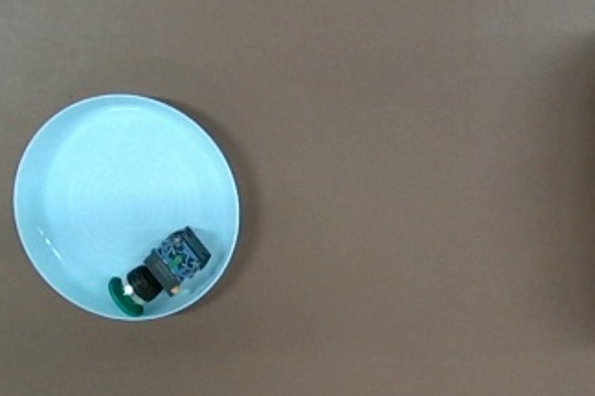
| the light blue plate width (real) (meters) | 0.186 |
